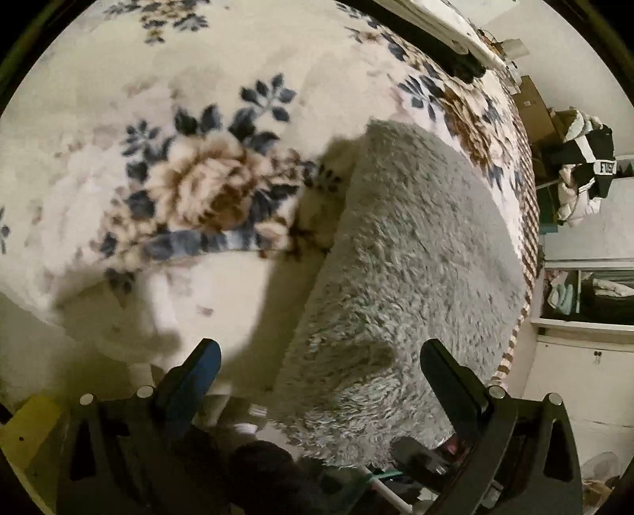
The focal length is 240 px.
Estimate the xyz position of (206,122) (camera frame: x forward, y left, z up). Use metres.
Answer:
(0.178, 0.103, 0.136)

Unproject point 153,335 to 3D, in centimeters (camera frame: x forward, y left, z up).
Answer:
(17.5, 14.5, -5.8)

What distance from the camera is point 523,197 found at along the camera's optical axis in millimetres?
410

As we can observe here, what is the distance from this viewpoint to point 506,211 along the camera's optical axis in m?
0.356

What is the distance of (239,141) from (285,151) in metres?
0.044

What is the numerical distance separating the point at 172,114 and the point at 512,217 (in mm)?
567

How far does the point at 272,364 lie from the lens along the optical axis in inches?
8.75

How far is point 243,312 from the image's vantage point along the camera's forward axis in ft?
0.690

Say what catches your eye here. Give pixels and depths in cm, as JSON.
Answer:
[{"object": "blanket", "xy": [206, 90], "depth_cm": 16.5}]

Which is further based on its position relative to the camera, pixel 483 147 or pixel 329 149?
pixel 483 147

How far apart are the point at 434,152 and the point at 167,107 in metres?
0.243

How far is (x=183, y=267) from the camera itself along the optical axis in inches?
7.34

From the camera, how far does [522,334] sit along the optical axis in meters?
0.432

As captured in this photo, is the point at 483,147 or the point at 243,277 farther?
the point at 483,147

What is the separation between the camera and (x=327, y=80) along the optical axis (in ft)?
0.647

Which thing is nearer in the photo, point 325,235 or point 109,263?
point 109,263

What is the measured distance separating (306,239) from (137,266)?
156 mm

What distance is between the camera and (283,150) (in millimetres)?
210
